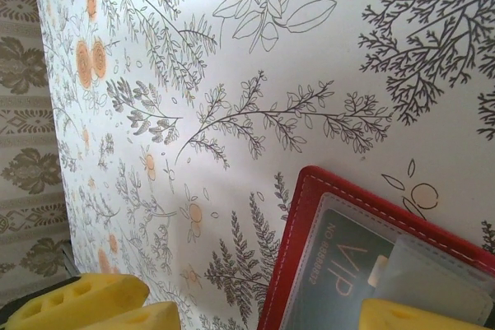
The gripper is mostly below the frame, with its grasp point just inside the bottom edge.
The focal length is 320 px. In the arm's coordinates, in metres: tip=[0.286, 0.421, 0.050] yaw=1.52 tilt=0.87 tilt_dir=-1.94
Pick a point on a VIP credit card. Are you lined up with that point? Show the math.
VIP credit card: pixel (319, 327)
Spot straight below the gripper: (330, 282)
Gap right in the picture ≈ -0.005 m
Gap up in the picture ≈ -0.020 m
Picture right, in the arm's axes = (cos(yaw), sin(yaw)) = (cos(1.52), sin(1.52)) = (0.051, 0.999)
Picture up, in the arm's axes = (-sin(yaw), cos(yaw)) = (-0.999, 0.051)
Move = gap right × picture right + gap up × picture up = -0.005 × (0.051, 0.999) + (-0.020) × (-0.999, 0.051) = (0.020, -0.006) m
New position = tip + move = (0.286, 0.421) + (0.020, -0.006) = (0.306, 0.415) m
Length of the move = √(0.020² + (-0.006)²) = 0.021 m
Lined up (within 0.02 m)? 0.021 ≥ 0.02, so no
